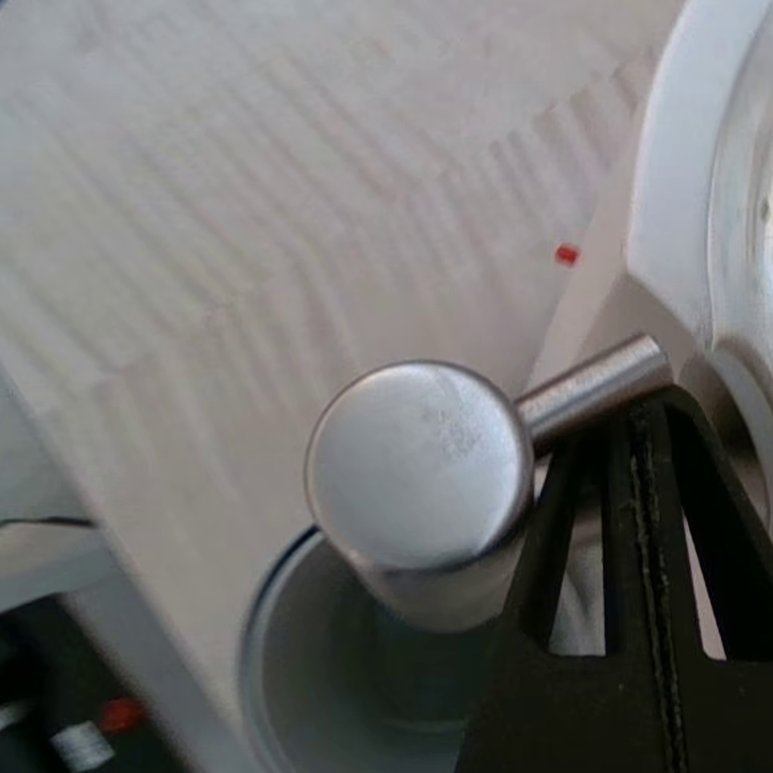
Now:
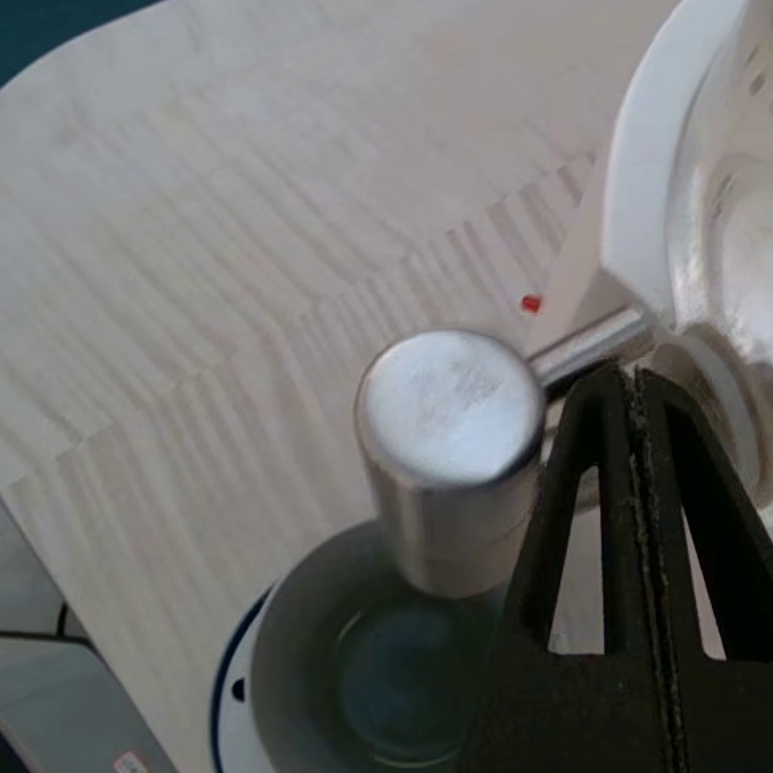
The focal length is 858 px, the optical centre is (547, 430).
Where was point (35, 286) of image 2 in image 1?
[61, 205]
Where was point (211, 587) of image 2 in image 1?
[246, 524]
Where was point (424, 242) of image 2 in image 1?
[465, 156]
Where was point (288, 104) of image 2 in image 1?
out of view
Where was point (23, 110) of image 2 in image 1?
[41, 10]
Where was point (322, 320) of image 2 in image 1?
[356, 244]
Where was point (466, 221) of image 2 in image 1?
[511, 132]
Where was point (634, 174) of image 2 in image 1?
[666, 165]
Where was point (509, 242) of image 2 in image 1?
[557, 156]
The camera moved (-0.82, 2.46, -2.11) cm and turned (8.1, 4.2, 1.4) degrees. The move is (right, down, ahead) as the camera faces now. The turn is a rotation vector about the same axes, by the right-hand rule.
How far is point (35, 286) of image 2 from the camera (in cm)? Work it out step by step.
In image 1: (61, 205)
Lens distortion: small
Corrected for the turn = (61, 205) rotated by (-8.1, -4.2, -1.4) degrees = (-16, 336)
Parallax in x = -16 - 35 = -51 px
Pixels from centre = -16 - 547 = -563 px
Depth = (focal length * move right - pixels from centre * move ahead) / parallax = (858 * (-0.82) - (-563) * (-2.11)) / (-51) = (-703.56 - 1187.93) / (-51) = -1891.49 / (-51) = 37.1 cm
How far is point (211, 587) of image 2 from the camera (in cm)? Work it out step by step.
In image 1: (246, 524)
Lens distortion: small
Corrected for the turn = (246, 524) rotated by (-8.1, -4.2, -1.4) degrees = (168, 663)
Parallax in y = 663 - 587 = 76 px
Pixels from centre = 663 - 430 = 233 px
Depth = (focal length * move down - pixels from centre * move ahead) / parallax = (858 * 2.46 - 233 * (-2.11)) / 76 = (2110.68 - (-491.63)) / 76 = 2602.31 / 76 = 34.2 cm
